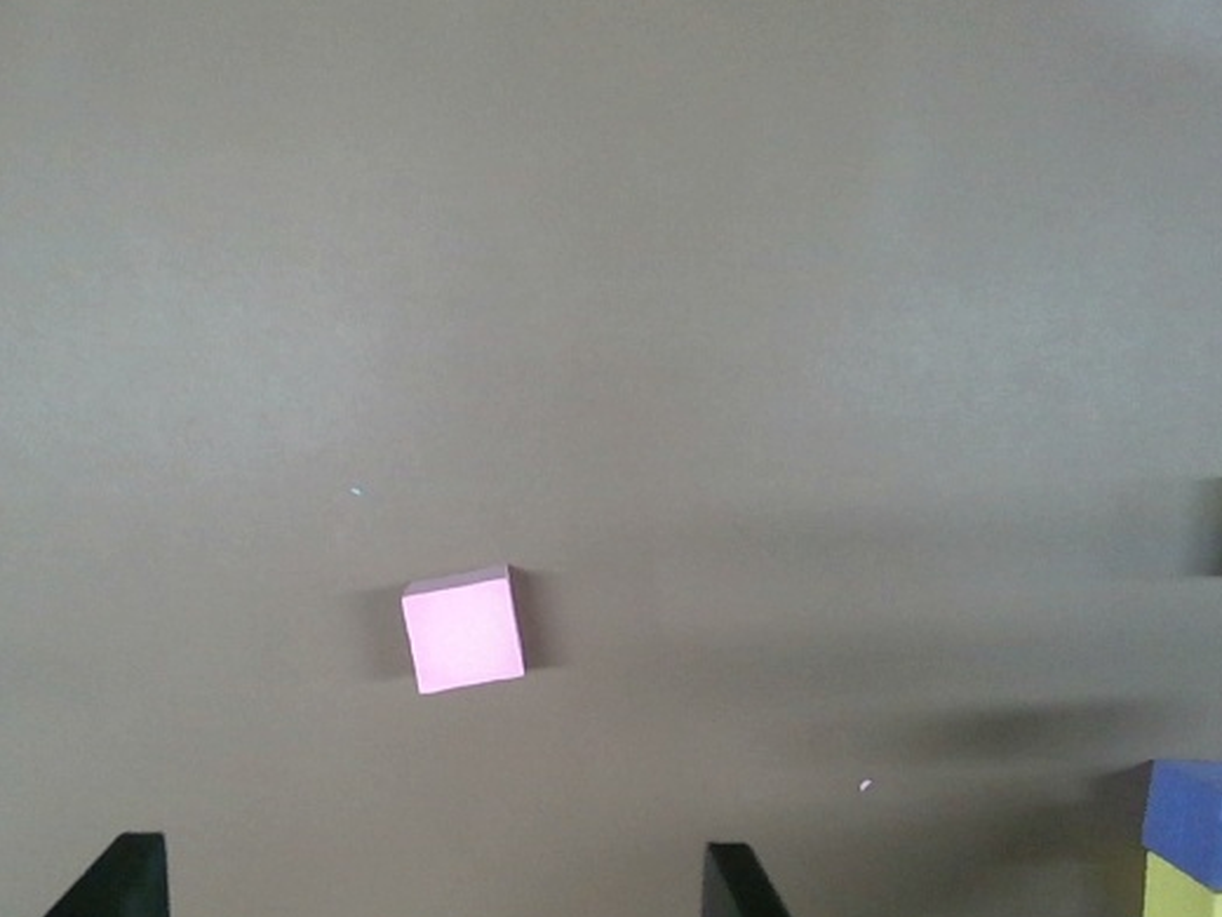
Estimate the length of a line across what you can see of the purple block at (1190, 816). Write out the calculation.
True size ~ 6.8 cm
Endpoints: (1190, 762), (1190, 873)
Size in the image = 873 - 762 = 111 px
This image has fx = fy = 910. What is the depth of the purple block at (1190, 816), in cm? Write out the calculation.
Depth = focal length * true size / size in the image = 910 * 6.8 / 111 = 55.7 cm
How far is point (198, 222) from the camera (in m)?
0.566
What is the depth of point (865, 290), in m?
0.564
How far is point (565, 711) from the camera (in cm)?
60.1
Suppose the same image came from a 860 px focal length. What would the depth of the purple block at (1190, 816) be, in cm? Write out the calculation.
Depth = focal length * true size / size in the image = 860 * 6.8 / 111 = 52.7 cm
